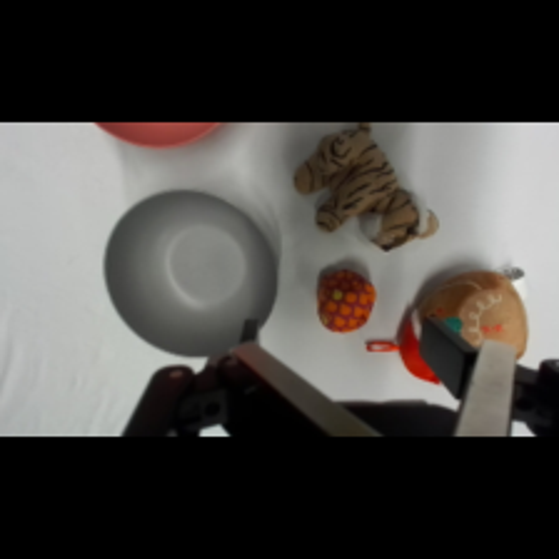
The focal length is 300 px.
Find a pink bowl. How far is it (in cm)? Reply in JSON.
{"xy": [145, 136], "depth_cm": 29.1}
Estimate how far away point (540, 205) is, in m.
0.33
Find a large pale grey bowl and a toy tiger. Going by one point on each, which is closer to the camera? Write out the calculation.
Large pale grey bowl: pixel (185, 273), depth ≈ 36.5 cm
Toy tiger: pixel (360, 178), depth ≈ 26.9 cm
Compare the depths: 26.9 < 36.5
Closer to the camera: toy tiger
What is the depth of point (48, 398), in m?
0.42
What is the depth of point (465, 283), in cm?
30.8
